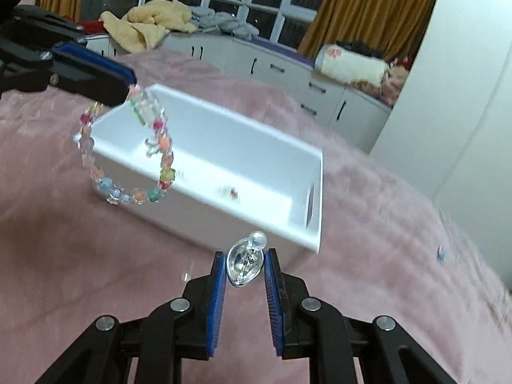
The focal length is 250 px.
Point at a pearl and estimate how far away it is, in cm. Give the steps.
Pixel: (245, 263)
Endpoints: (240, 287), (249, 235)
Size in the image = √((249 - 240)² + (287 - 235)²) = 53 px
Actual size ≈ 2.7 cm
Depth = focal length × actual size / size in the image = 250 × 2.7 / 53 = 12.7 cm
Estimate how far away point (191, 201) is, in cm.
24.1
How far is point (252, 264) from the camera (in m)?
0.117
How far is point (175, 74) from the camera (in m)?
0.715
